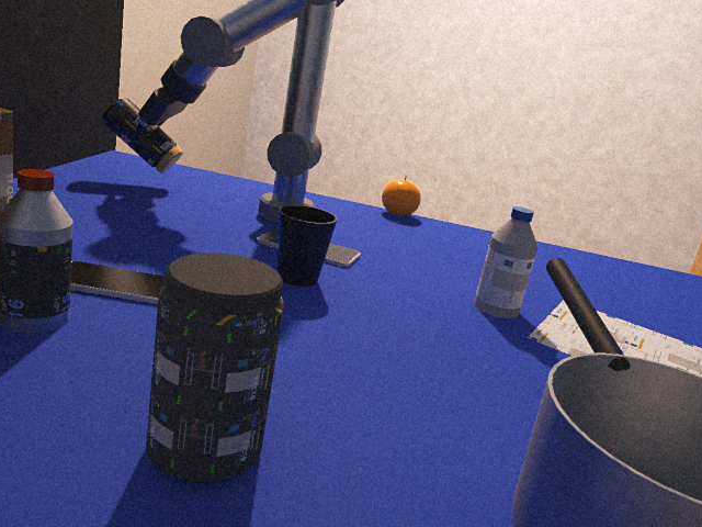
I'm checking: the pot at pixel (664, 445) further than 20 centimeters from the camera?
A) No
B) Yes
B
How far off is the jar at pixel (147, 142) from whoever took this picture?
A) 262.1 centimeters
B) 111.8 centimeters
C) 171.2 centimeters
B
Assess if the phone at pixel (116, 282) is at a larger distance from the camera than the point at (285, 130).
A) Yes
B) No
B
Which is the more distant of the point at (592, 366) and the point at (218, 414)?
A) the point at (218, 414)
B) the point at (592, 366)
B
Find out if the point at (101, 519) is farther than 90 centimeters from the camera
A) No
B) Yes
A
Estimate depth: the point at (410, 456).
A) 53.5 centimeters
B) 24.3 centimeters
A
Find the distance between the point at (275, 342) and the camera.
A) 27.5 centimeters
B) 45.4 centimeters
C) 123.8 centimeters
D) 74.9 centimeters
B
